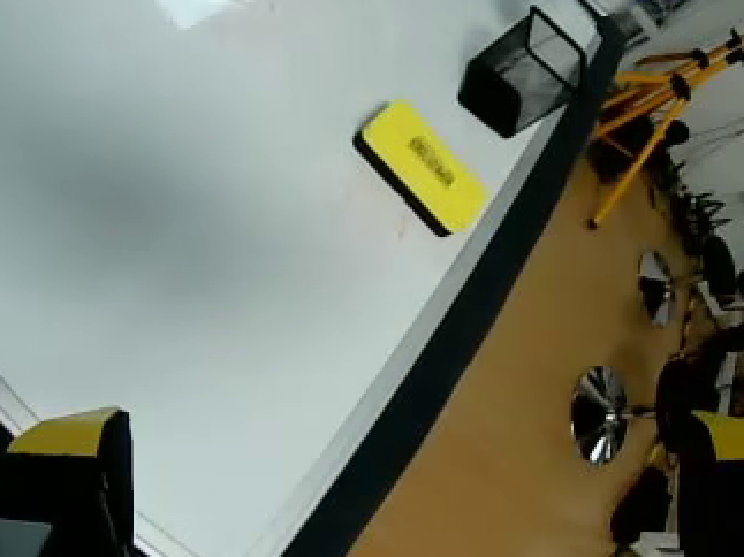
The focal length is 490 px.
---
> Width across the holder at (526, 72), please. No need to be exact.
86 mm
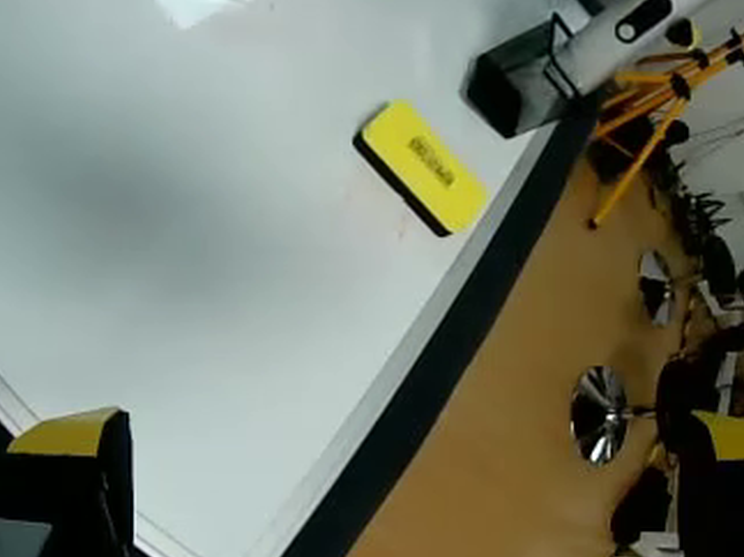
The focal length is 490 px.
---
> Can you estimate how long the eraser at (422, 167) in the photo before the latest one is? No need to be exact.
116 mm
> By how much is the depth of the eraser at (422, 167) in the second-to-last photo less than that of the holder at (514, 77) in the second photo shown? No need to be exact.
66 mm
